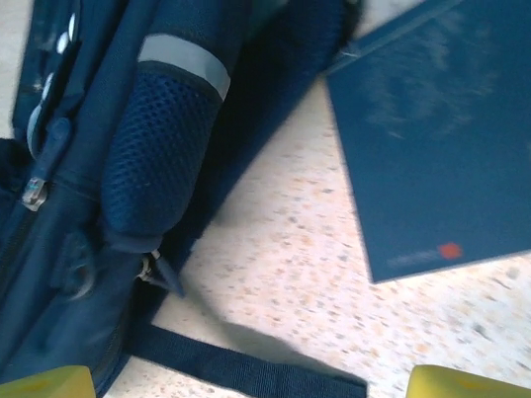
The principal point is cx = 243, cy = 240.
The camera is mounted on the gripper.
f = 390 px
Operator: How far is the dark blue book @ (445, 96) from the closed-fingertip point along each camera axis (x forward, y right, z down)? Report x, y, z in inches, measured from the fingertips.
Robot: (3.2, 3.5, -4.0)
